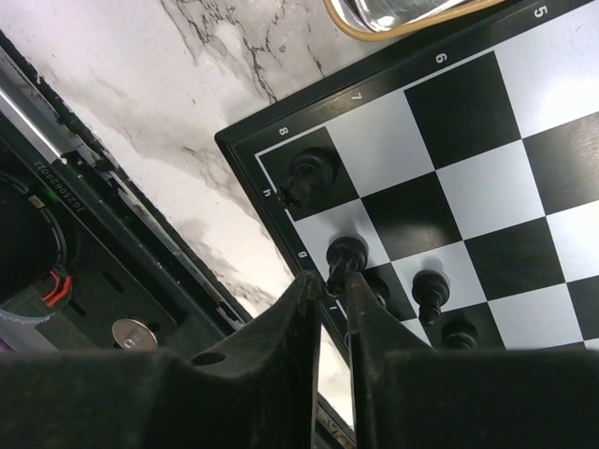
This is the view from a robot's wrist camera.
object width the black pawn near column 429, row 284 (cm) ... 1.4
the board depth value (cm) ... 14.0
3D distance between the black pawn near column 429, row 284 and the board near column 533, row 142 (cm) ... 6.8
